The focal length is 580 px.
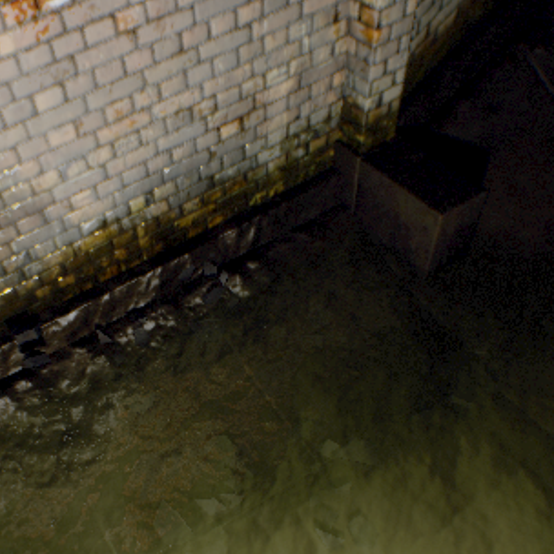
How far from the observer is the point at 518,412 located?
3671 millimetres

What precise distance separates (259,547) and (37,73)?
8.55 ft

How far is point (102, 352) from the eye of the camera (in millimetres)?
3507

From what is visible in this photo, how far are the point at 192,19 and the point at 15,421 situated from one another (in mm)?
2341

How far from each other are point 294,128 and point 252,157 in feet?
1.02

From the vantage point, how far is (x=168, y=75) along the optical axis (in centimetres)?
310

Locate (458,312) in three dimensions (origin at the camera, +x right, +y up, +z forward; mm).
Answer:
(1138, -267, 3996)

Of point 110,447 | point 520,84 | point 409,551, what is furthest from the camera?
point 520,84

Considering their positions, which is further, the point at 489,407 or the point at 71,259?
the point at 489,407

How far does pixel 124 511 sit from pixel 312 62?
2744 mm

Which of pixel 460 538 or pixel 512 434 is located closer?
pixel 460 538

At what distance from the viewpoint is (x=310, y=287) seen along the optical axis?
4.04m

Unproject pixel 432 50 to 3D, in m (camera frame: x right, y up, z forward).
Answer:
(0.93, 1.35, 4.21)

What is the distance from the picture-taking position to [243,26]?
323cm

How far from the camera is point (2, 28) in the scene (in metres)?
2.49

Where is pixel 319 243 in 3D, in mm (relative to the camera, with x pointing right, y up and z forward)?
(264, 192, 4163)

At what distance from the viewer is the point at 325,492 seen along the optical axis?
329 centimetres

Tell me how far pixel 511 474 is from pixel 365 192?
1937 mm

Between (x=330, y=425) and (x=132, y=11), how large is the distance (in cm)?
236

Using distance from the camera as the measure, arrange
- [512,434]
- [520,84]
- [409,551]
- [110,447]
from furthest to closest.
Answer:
[520,84] → [512,434] → [110,447] → [409,551]

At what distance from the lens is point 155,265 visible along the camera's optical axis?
3651 millimetres

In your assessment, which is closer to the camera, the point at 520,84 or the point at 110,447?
the point at 110,447

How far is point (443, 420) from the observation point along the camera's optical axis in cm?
364
